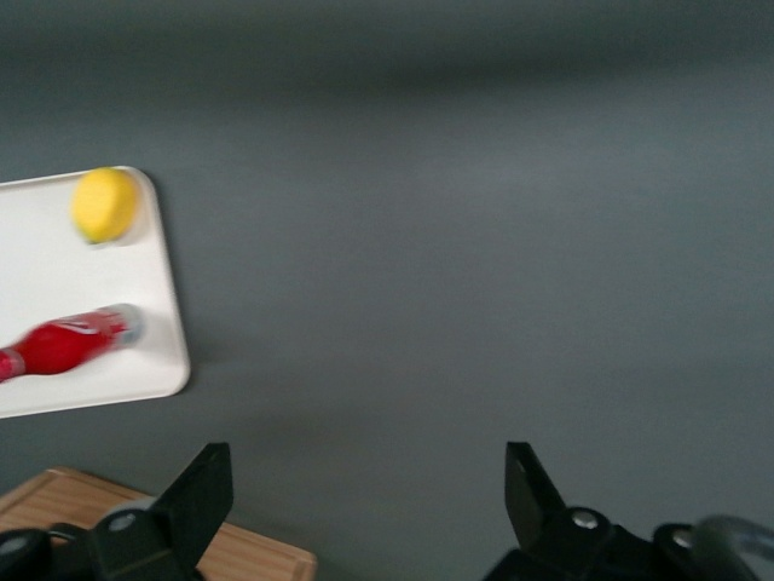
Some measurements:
The left-right offset of the bottle with respect to the end effector is twenty-eight centimetres left.
